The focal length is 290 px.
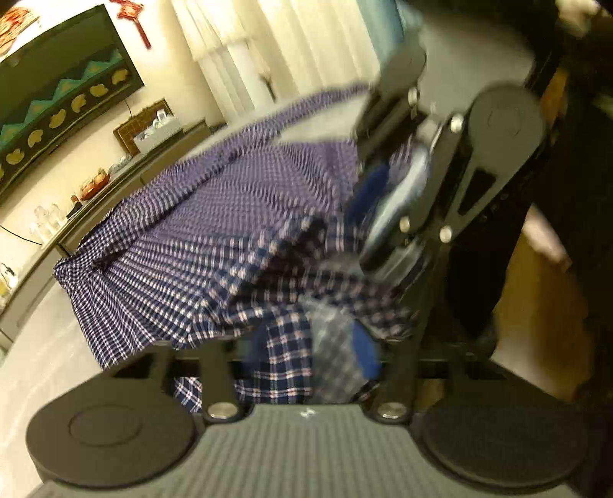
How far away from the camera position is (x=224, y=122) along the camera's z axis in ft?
6.684

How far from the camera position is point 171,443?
0.047m

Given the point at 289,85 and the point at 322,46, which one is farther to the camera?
the point at 289,85

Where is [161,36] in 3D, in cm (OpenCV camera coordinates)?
(-108.1, -161.8, 140.3)

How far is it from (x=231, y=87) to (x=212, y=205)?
5.737ft

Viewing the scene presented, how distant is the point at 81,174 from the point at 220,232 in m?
1.718

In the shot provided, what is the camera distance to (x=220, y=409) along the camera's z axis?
6.1cm

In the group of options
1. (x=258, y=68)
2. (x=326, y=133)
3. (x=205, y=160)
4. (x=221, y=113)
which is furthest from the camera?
(x=221, y=113)

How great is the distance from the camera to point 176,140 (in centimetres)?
148.8

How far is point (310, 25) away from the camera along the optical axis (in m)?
1.391

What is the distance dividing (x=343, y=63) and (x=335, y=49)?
11.7cm

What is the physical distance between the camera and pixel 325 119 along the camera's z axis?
1.667ft

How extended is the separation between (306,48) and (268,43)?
291 millimetres

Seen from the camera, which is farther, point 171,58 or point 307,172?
point 171,58

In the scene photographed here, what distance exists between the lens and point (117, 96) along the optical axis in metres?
1.288

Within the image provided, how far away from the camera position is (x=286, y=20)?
56.06 inches

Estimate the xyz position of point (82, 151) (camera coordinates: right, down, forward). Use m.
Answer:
(-1.417, -0.665, 1.281)

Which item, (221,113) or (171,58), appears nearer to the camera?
(171,58)

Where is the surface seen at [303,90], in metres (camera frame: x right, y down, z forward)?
(-0.046, -1.216, 1.827)

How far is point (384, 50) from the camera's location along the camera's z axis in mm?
1368

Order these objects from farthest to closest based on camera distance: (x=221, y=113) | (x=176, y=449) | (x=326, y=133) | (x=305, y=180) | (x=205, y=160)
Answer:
1. (x=221, y=113)
2. (x=205, y=160)
3. (x=326, y=133)
4. (x=305, y=180)
5. (x=176, y=449)

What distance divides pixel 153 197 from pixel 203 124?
1354mm

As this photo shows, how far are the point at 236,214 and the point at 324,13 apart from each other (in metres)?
1.741
